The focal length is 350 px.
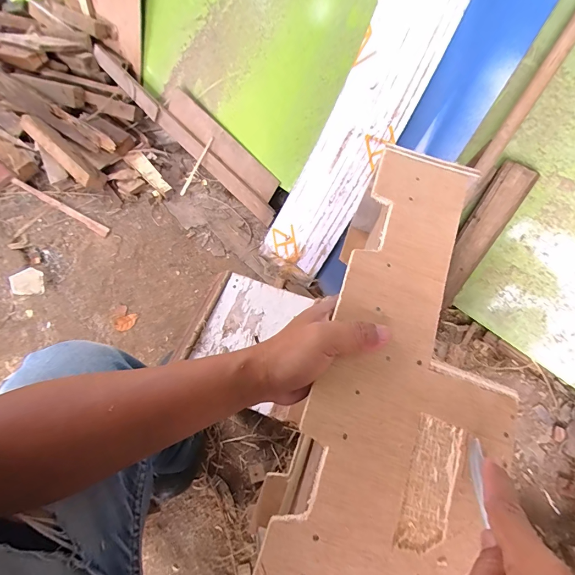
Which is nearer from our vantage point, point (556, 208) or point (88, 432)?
point (88, 432)

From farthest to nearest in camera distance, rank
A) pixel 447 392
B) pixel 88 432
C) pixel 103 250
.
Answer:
pixel 103 250 > pixel 447 392 > pixel 88 432

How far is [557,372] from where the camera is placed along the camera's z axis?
2.235 feet

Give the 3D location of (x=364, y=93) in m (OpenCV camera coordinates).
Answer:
(0.168, -0.426, 0.764)

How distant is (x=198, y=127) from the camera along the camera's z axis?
103.3 centimetres

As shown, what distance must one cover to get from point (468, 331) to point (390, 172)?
602 mm

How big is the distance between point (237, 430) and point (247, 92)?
0.856m

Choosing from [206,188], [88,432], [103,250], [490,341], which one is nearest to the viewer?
[88,432]

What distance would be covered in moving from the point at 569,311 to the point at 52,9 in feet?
5.640

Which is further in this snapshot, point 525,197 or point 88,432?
point 525,197

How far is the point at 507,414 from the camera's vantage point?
0.277 m

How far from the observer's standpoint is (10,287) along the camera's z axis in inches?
35.12

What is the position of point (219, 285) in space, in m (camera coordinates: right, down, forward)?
(-0.106, -0.003, 0.545)

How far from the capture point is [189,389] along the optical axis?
27.2 cm

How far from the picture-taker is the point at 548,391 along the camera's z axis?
742 millimetres

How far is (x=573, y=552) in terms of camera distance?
57.9 cm

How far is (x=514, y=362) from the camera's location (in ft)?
2.516

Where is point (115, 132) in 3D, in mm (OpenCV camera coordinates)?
(-520, -470, 1055)

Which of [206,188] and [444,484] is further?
[206,188]

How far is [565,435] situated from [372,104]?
2.597 feet

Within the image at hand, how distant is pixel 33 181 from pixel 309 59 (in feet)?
2.802

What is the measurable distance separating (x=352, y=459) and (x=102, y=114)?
1.179 meters

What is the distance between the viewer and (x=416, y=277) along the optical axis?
0.307 meters
